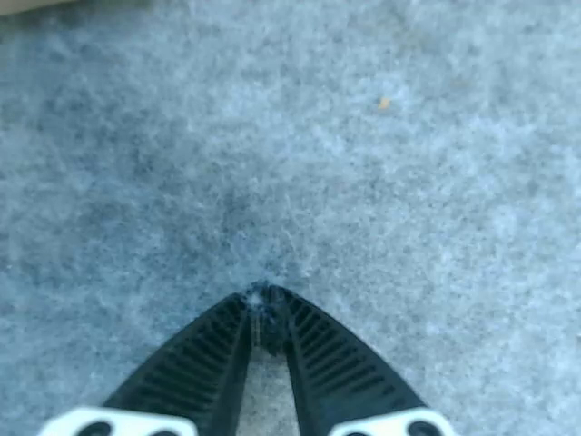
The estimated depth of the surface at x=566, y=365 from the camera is 11.9 cm.
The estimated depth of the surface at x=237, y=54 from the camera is 11.1 cm.
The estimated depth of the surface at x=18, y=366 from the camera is 12.1 cm.
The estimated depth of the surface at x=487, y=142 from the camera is 11.3 cm.
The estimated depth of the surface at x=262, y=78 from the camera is 11.2 cm.
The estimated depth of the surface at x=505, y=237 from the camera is 11.5 cm.
